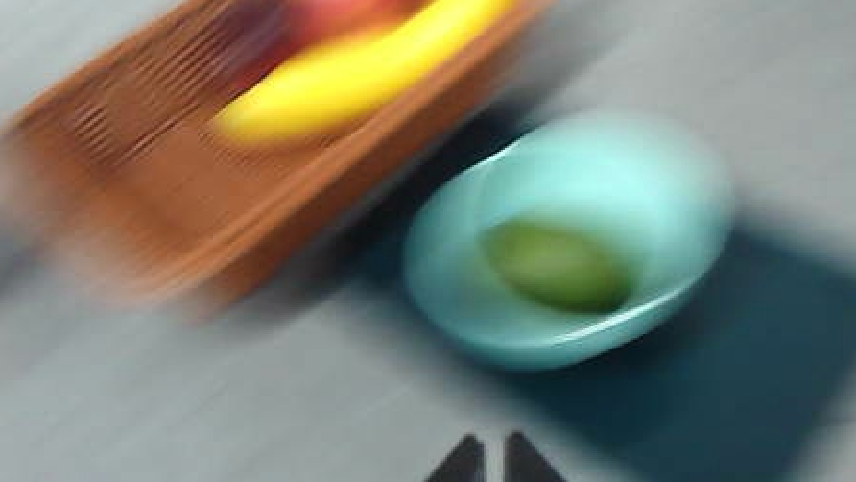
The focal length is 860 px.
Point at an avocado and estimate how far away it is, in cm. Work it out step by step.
Location: (557, 265)
Endpoints: (487, 231), (626, 300)
Size in the image = √((626 − 487)² + (300 − 231)²) = 155 px
Real size ≈ 7.6 cm
Depth = focal length × real size / size in the image = 860 × 7.6 / 155 = 42.2 cm
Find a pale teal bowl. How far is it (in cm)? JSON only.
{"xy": [634, 181], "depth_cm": 42.7}
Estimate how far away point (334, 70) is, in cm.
49.6
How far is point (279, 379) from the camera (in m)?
0.434
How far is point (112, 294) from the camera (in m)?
0.483
